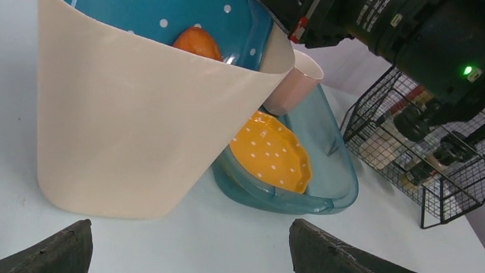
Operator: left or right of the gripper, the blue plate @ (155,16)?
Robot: My answer: left.
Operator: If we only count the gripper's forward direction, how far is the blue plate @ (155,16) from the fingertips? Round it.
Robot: Approx. 24 cm.
